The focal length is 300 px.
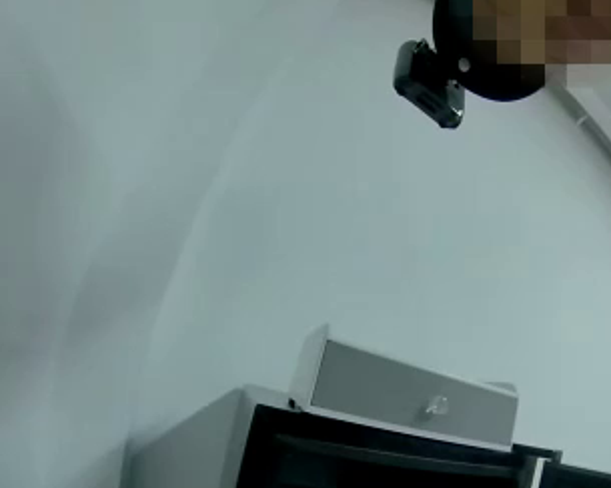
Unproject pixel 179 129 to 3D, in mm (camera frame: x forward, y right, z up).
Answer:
(584, -236, 221)

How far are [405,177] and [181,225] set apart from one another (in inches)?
20.43

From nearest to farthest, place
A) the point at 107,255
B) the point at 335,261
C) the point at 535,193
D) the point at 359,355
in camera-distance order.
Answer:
the point at 359,355 → the point at 107,255 → the point at 335,261 → the point at 535,193

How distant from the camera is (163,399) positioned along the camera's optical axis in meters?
0.457

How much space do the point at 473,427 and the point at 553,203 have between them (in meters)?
1.072

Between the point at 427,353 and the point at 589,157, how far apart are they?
141.0cm

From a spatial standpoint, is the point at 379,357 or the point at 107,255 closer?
the point at 379,357

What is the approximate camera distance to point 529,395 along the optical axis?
0.663 metres

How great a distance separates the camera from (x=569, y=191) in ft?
3.263

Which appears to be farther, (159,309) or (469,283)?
(469,283)

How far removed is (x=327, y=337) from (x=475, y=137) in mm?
919

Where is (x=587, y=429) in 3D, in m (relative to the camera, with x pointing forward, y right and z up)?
(0.684, 1.073, -0.638)

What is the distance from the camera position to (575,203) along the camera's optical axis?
0.989 metres

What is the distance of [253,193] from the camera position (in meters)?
0.622

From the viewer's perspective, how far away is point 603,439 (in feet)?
2.262

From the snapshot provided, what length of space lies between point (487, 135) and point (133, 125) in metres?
0.963

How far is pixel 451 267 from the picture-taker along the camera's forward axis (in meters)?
0.711

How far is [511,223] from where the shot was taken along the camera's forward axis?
82.6cm

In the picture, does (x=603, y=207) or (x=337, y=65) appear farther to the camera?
(x=603, y=207)

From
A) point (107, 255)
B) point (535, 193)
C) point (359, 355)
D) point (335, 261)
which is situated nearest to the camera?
point (359, 355)

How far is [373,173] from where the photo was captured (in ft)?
2.369

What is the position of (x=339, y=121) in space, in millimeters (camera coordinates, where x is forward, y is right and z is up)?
(740, 73, 296)

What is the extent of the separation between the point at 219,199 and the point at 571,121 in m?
1.634
